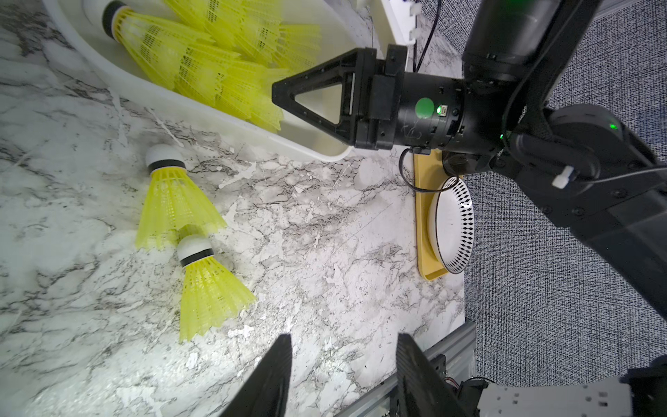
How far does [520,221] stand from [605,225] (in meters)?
0.545

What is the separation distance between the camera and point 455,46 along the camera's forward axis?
661 millimetres

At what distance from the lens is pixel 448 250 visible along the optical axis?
54.4 centimetres

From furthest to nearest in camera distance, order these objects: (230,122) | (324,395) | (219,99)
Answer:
(324,395) → (219,99) → (230,122)

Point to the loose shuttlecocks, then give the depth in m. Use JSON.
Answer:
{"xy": [173, 202], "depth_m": 0.188}

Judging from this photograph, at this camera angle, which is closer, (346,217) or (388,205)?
(346,217)

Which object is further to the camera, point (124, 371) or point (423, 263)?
point (423, 263)

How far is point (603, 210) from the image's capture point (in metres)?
0.158

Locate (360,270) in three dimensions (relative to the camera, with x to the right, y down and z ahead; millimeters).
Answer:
(33, 86, 372)

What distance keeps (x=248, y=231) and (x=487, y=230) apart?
2.218ft

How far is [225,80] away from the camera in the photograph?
20.8 centimetres

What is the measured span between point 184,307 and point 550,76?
1.041ft

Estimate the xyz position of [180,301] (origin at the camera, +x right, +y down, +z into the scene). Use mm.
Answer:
(-147, 76, 214)

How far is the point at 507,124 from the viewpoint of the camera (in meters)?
0.181

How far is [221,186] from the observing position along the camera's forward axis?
240 mm

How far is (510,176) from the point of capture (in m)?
0.186

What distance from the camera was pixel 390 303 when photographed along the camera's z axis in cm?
42.3

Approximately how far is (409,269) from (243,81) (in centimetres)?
40.4
